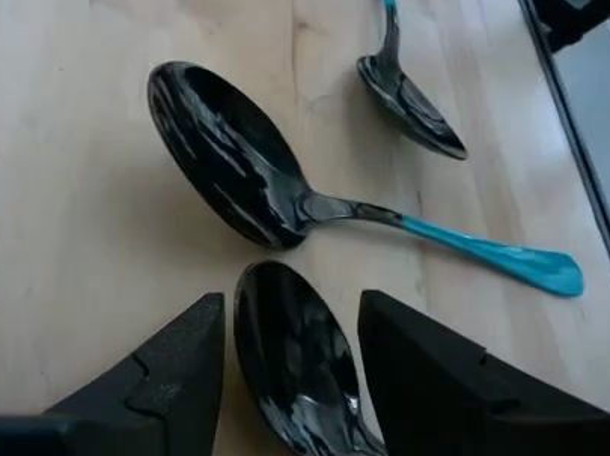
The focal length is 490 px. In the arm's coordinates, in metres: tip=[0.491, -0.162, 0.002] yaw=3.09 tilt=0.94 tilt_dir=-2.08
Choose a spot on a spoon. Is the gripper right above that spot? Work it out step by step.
Spoon: at (294, 360)
Going straight down, the gripper lands at: (290, 313)
Error right in the picture ≈ 0.002 m
Error up in the picture ≈ -0.010 m
Picture right, in the arm's axes = (cos(yaw), sin(yaw)) = (cos(3.09), sin(3.09)) = (-0.999, 0.052)
Picture up, in the arm's axes = (-sin(yaw), cos(yaw)) = (-0.052, -0.999)
Move = error right * picture right + error up * picture up = 0.002 * (-0.999, 0.052) + (-0.010) * (-0.052, -0.999) = (-0.001, 0.010) m
Goal = tip + move = (0.491, -0.162) + (-0.001, 0.010) = (0.490, -0.152) m
Distance to move = sqrt((-0.001)^2 + 0.010^2) = 0.010 m
Lined up (within 0.02 m)? 0.010 < 0.02, so yes
